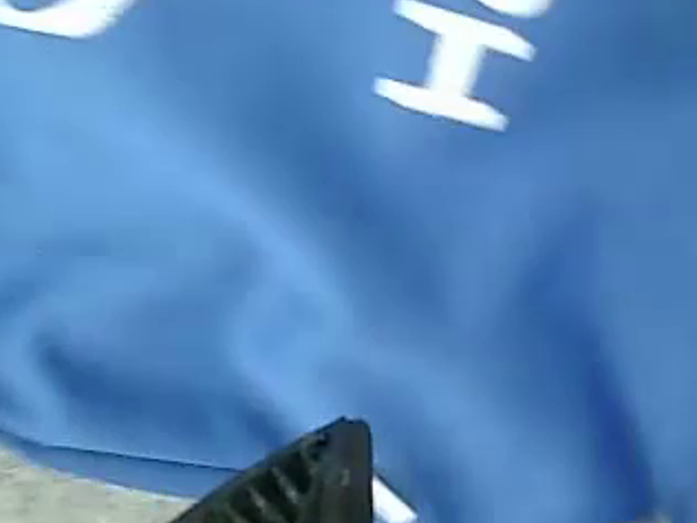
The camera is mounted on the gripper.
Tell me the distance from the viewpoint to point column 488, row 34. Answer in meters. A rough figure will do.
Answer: 0.18 meters
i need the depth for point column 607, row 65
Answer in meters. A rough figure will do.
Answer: 0.18 meters
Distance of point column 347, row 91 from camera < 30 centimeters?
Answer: yes
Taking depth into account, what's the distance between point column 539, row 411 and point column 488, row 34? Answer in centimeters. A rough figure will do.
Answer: 8 centimeters
